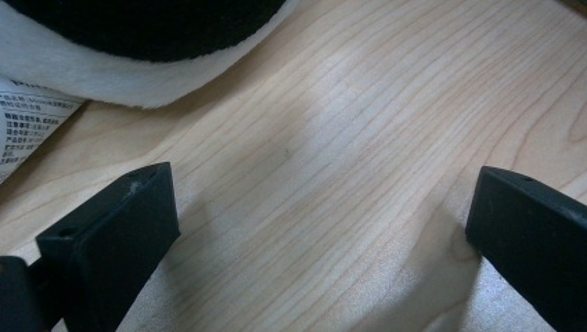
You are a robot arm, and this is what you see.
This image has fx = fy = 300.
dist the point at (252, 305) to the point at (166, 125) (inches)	3
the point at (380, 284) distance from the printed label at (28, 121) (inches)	5
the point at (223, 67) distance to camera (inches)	4
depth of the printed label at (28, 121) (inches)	4
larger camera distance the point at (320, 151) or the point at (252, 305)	point at (320, 151)
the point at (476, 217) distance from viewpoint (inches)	3
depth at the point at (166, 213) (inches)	3
